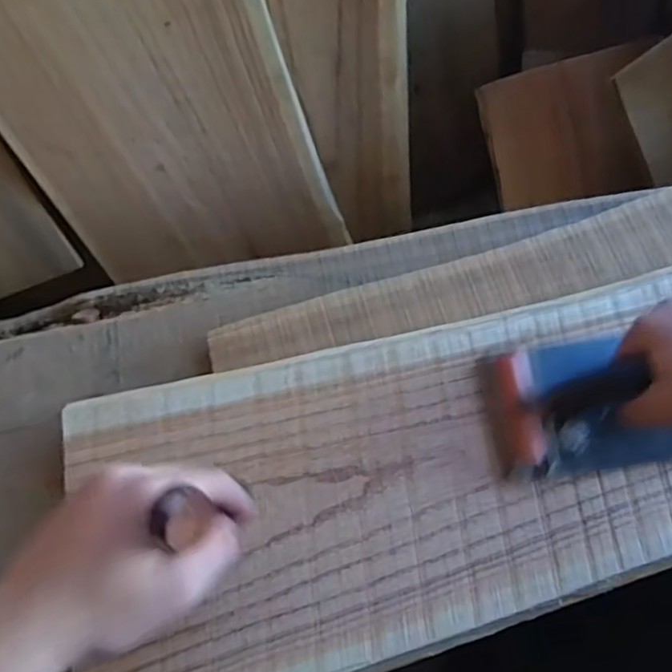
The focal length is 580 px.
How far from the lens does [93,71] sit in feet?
1.954

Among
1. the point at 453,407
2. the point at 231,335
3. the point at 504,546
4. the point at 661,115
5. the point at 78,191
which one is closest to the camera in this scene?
the point at 504,546

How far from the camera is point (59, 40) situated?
0.576 m

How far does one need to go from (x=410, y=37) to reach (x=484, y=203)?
8.72 inches

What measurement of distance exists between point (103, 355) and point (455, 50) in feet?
1.707

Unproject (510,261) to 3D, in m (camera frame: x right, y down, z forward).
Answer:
(0.151, -0.062, 0.490)

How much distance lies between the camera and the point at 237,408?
0.439 metres

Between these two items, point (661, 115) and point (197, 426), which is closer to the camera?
point (197, 426)

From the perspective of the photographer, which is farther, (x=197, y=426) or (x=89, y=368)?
(x=89, y=368)

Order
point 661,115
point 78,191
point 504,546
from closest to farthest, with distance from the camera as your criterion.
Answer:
point 504,546
point 661,115
point 78,191

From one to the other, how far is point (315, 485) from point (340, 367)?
0.090 meters

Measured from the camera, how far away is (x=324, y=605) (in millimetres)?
379

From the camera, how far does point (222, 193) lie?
67.9cm

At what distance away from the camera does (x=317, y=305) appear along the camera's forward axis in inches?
19.11

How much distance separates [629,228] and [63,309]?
497mm

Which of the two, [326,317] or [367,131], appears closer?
[326,317]

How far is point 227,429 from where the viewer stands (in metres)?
0.433

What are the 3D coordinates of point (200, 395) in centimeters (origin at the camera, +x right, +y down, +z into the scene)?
(-9.8, 4.6, 44.4)

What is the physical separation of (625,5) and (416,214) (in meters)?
0.341

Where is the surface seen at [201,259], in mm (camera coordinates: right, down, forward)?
(-157, -90, 730)

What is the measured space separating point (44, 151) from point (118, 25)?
151mm

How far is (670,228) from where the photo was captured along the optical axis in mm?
492

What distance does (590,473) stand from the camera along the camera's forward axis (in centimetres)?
39.6
